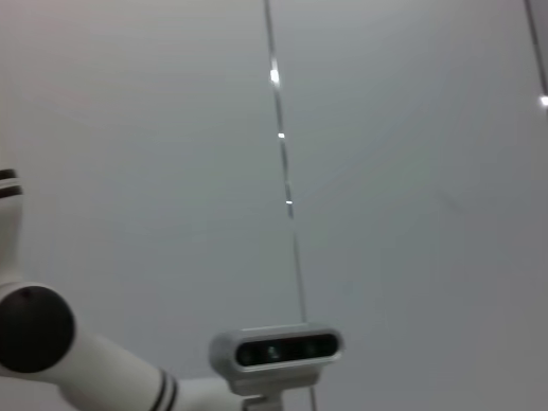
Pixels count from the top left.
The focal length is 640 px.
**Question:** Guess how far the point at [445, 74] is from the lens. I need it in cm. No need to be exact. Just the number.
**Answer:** 97

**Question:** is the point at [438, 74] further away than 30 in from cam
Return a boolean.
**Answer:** true

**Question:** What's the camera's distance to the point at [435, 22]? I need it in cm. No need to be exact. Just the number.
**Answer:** 99

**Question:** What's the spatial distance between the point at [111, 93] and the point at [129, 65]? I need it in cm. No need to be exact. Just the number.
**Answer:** 5

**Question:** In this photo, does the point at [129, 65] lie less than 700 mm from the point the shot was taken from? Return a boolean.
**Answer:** false

